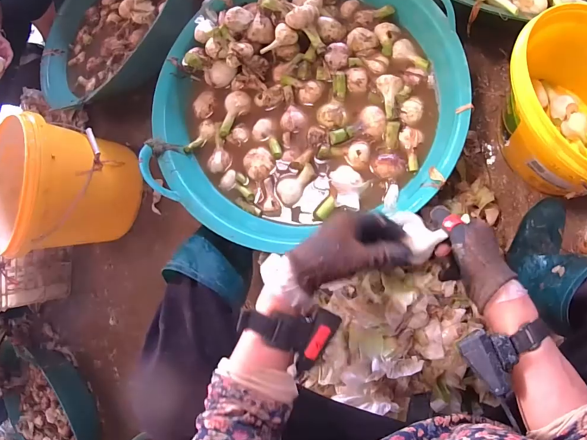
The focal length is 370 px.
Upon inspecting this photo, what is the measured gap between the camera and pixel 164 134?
25.55 inches

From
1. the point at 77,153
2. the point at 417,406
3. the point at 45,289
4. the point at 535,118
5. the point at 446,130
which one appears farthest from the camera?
the point at 45,289

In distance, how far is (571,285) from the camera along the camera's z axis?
0.333 meters

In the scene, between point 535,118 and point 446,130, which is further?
point 446,130

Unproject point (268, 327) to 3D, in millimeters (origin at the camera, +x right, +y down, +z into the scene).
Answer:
(-25, 101, 340)

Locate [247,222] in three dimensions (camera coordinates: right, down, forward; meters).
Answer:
(-0.075, 0.004, 0.603)

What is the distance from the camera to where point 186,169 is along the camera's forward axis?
644 millimetres

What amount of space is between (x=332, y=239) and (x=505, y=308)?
188 millimetres

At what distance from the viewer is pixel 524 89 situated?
35.7cm

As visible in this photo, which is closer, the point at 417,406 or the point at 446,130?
the point at 417,406

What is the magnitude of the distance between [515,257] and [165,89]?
69.2 centimetres

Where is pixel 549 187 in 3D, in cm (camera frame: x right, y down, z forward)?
(41.5, -6.6, 49.5)

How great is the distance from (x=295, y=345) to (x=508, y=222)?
457 mm

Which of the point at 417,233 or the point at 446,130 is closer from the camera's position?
the point at 417,233

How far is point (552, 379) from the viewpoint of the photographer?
26.2 cm

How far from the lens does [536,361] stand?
0.905 feet

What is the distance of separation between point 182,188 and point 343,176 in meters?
0.267

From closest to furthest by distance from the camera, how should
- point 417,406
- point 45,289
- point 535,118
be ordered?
1. point 535,118
2. point 417,406
3. point 45,289

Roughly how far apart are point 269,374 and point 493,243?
10.45 inches

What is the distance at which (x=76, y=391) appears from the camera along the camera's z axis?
915 millimetres

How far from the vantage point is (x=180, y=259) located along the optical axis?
21.46 inches

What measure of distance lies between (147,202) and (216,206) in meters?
0.335

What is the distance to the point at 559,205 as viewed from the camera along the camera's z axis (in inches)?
20.25
